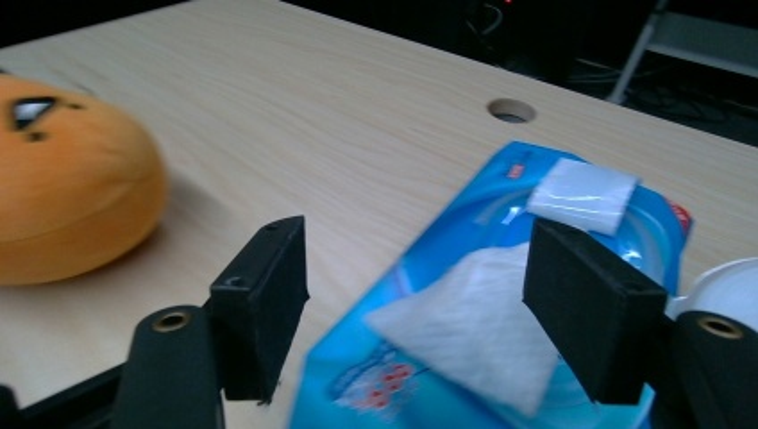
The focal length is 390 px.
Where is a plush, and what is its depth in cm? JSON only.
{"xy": [83, 172], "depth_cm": 19.8}
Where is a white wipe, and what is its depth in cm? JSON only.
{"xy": [583, 192], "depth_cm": 18.0}
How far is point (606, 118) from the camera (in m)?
0.39
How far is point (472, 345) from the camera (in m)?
0.14
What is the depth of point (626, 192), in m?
0.18
